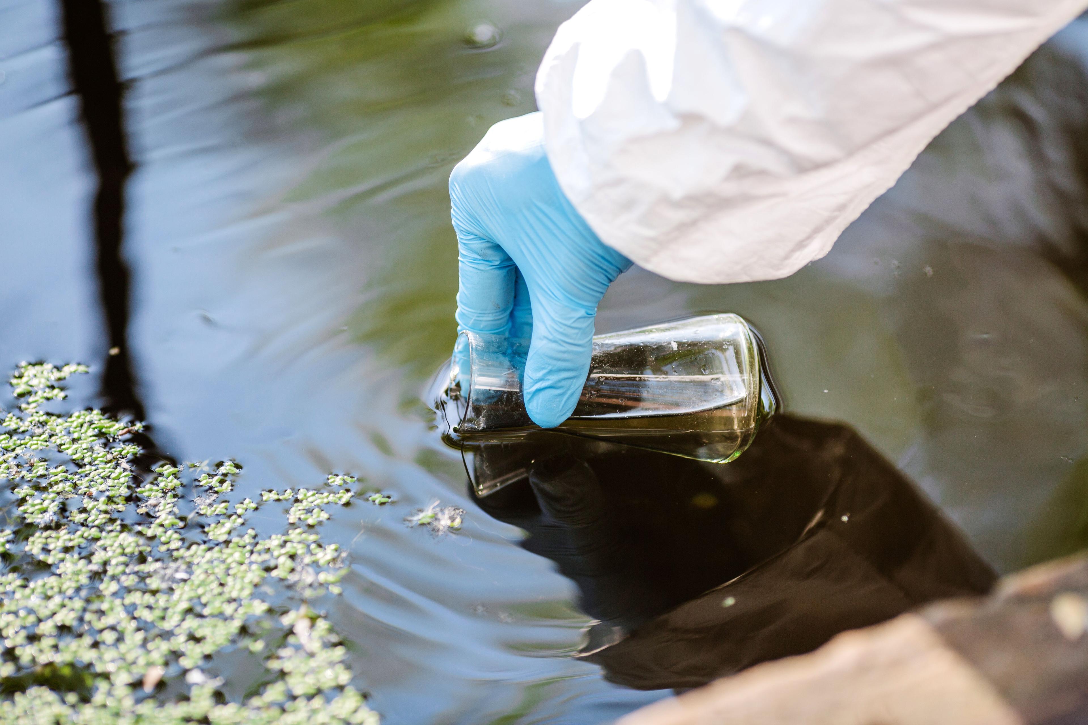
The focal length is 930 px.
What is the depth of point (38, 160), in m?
0.479
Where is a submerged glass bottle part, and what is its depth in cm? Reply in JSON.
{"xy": [620, 389], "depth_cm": 38.6}
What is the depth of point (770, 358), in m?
0.412
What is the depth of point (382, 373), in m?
0.403
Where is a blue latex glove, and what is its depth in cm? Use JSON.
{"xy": [528, 263], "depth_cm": 35.9}
